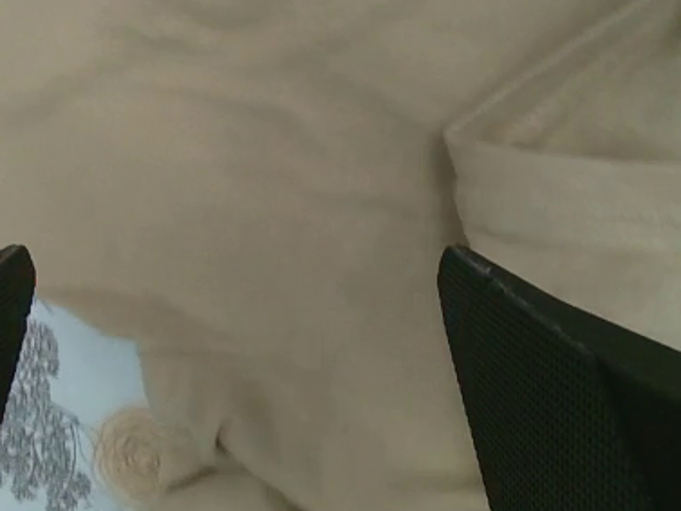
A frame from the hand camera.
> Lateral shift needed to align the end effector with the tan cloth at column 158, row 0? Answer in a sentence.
The side-to-side move that centers the gripper on the tan cloth is 27 mm left.
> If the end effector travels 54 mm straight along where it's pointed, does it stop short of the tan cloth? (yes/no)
Yes.
